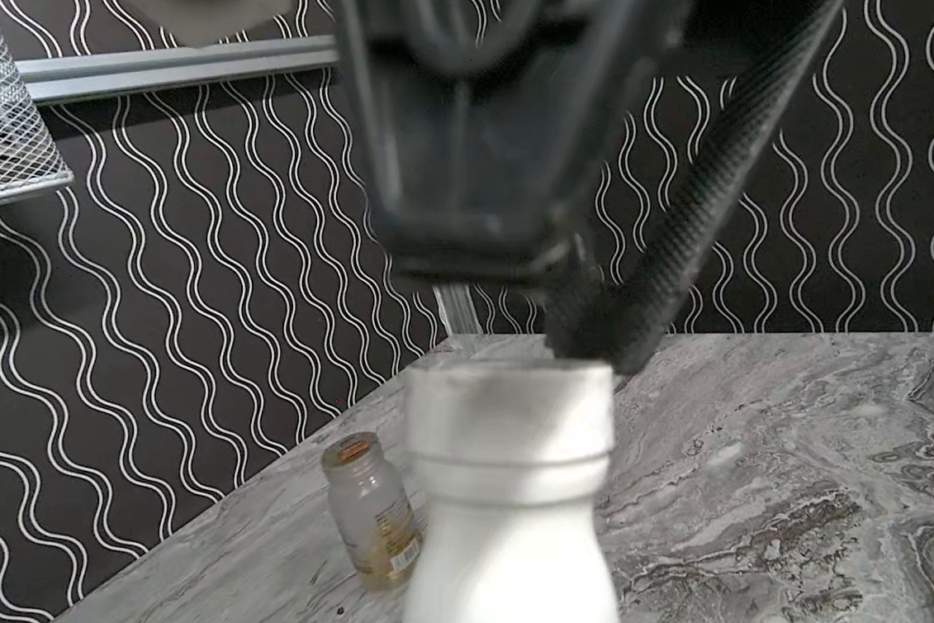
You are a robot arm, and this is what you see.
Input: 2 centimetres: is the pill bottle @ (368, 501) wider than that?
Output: Yes
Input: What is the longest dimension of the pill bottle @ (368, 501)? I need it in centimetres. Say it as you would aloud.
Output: Ten centimetres
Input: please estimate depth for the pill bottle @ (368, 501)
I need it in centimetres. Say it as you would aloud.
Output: Thirty-seven centimetres
